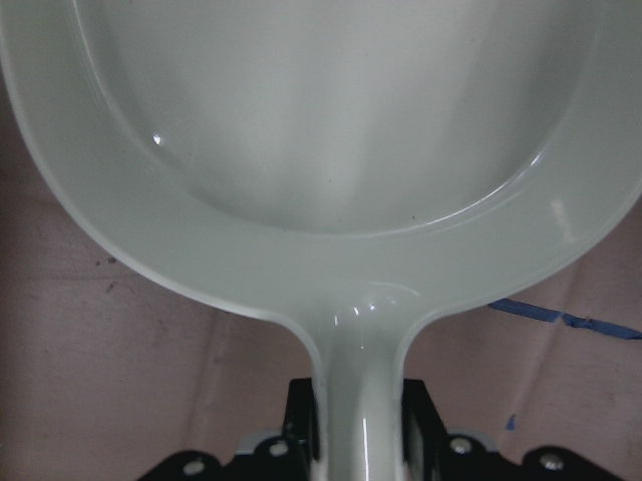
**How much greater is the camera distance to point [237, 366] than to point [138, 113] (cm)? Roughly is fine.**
15 centimetres

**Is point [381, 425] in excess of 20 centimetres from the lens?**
No

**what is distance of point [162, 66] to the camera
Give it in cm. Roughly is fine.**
20 centimetres

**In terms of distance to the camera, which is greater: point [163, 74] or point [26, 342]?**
Point [26, 342]

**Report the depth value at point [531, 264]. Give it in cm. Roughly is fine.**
17 centimetres

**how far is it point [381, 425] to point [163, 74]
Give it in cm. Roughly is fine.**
16 centimetres

